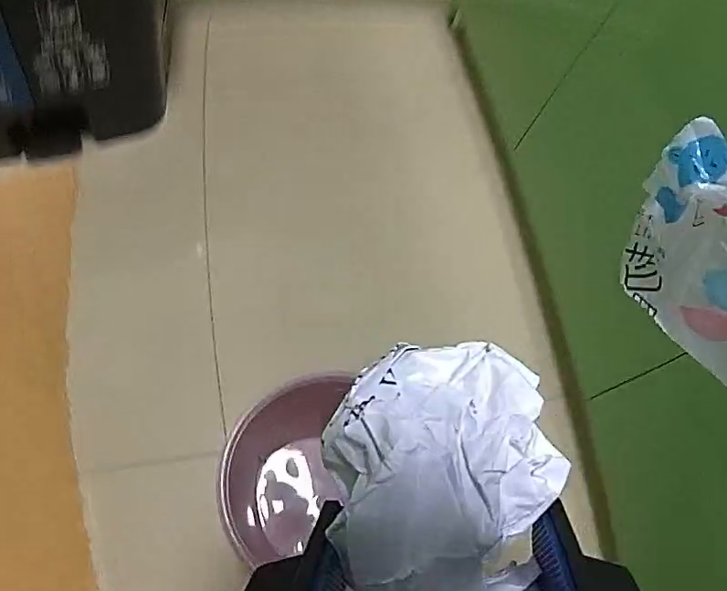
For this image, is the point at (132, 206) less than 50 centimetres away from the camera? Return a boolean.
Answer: false
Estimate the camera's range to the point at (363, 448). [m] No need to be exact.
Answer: 0.11 metres
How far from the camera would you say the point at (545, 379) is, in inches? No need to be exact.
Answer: 30 inches
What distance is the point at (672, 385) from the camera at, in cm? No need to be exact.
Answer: 53 centimetres
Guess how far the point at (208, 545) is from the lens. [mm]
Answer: 600 millimetres
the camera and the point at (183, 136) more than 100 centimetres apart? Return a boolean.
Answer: false
